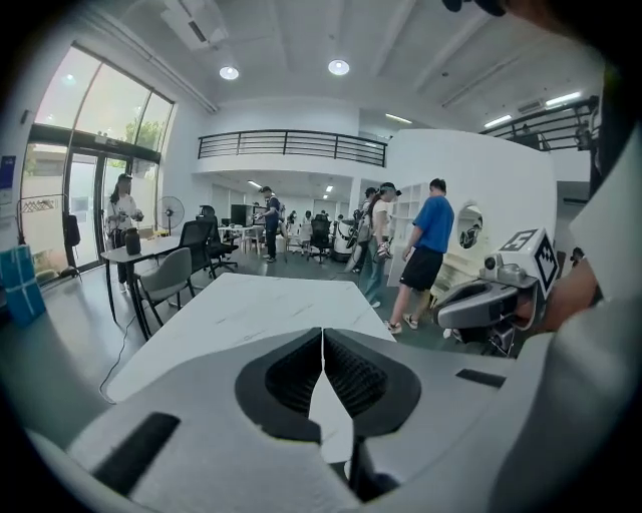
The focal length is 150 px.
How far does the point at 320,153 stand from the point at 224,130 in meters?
3.429

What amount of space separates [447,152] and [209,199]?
288.63 inches

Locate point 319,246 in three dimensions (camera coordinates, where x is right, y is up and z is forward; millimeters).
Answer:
(-35, 184, 3774)

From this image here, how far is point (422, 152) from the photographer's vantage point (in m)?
2.396

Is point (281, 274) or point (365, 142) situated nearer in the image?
point (281, 274)

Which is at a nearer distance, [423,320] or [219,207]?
[423,320]

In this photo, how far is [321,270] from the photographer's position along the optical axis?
10.559ft

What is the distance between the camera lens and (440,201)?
1180mm

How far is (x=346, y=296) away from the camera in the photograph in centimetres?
66.1

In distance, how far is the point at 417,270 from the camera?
4.322 feet

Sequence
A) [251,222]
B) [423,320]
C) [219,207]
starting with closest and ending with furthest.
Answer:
[423,320]
[251,222]
[219,207]

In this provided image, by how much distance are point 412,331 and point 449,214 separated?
1.313 meters

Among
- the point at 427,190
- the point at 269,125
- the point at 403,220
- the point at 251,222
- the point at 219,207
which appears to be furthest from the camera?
the point at 219,207

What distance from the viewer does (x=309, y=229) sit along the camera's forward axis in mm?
3969

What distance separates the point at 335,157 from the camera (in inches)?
161.43

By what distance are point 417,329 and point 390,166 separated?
13.917 ft

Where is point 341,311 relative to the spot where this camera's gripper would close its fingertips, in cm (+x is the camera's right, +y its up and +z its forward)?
(6.9, -15.9, 43.3)

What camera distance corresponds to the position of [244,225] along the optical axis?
3005 millimetres

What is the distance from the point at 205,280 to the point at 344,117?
575.5 cm

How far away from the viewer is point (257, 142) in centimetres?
389.3

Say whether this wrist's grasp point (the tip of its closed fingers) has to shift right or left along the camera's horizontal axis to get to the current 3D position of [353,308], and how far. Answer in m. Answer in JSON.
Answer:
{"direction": "right", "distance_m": 0.120}

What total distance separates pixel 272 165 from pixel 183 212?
2.792m

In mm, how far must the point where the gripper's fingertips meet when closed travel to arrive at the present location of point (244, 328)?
406

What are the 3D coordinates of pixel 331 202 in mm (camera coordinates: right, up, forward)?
(449, 2181, 6204)

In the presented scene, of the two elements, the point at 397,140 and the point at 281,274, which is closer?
the point at 281,274

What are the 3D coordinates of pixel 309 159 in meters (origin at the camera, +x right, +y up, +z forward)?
(-0.338, 2.803, 4.053)

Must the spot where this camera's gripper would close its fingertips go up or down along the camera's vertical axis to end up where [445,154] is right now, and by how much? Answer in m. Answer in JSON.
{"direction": "up", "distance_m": 1.726}
